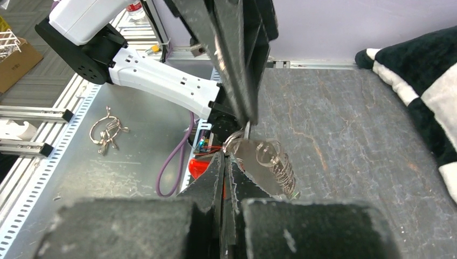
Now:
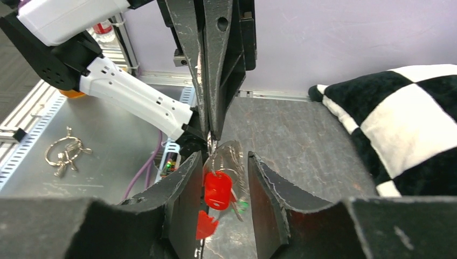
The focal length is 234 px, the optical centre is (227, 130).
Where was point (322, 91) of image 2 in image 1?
[373, 57]
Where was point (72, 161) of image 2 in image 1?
[112, 139]
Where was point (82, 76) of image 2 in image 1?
moved
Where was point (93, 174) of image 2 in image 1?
[131, 152]
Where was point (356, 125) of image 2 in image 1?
[415, 95]
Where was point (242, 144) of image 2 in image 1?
[277, 120]
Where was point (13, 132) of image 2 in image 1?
[62, 113]
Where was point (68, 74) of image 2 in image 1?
moved
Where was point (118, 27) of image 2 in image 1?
[146, 2]
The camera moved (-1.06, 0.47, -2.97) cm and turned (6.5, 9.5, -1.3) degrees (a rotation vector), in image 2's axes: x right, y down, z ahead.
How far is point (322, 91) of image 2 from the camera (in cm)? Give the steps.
In image 1: (373, 57)
Lens distortion: small
Without the rotation = (373, 57) rotated by (-6.5, -9.5, 1.3) degrees = (322, 92)
Disparity in y = 92 - 91 = 1 px, too small to triangulate
Estimated depth ~ 67.1 cm
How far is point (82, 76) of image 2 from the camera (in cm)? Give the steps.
In image 1: it moved, so can't triangulate
Estimated depth ~ 37.7 cm
